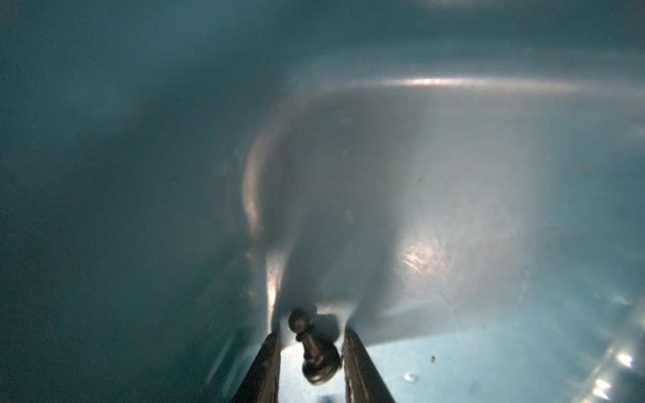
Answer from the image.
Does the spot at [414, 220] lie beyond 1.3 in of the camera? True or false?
true
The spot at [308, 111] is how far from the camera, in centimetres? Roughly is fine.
Close to 7 cm.
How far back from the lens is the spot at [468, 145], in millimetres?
Around 66 mm.
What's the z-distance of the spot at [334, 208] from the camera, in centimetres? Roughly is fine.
Close to 8 cm.
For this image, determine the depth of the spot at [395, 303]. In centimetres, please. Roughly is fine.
It's about 9 cm away.
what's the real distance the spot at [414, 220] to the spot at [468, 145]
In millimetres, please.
About 26 mm apart.
